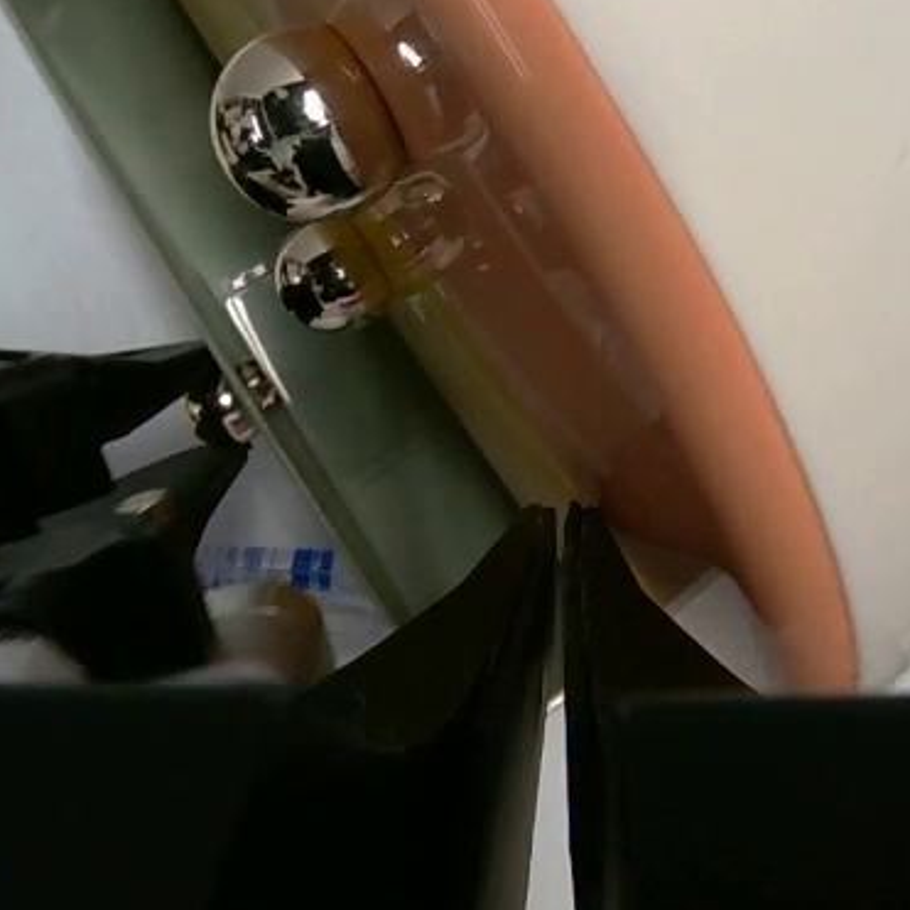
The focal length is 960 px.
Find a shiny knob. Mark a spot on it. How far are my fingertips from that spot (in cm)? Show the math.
Where the fingertips would meet: at (560, 531), depth ≈ 14.9 cm
Shiny knob: at (302, 128), depth ≈ 12.9 cm
Forward = object depth - fingertip depth = 12.9 - 14.9 = -2.0 cm
Right of the fingertips ≈ -3.4 cm
Down from the fingertips ≈ -5.6 cm
Total distance = √(forward² + right² + down²) = √((-2.0)² + (-3.4)² + (-5.6)²) = 6.8 cm
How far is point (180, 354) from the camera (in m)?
0.23
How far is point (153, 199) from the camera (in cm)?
22.2
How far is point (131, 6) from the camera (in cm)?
22.1
